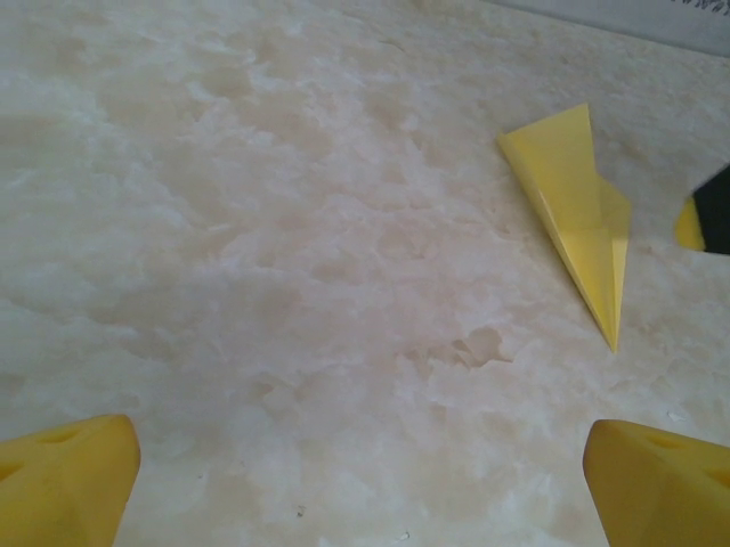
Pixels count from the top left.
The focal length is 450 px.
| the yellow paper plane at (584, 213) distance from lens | 0.35 m |
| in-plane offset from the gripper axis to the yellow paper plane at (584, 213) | 0.18 m to the right; 0.04 m down |
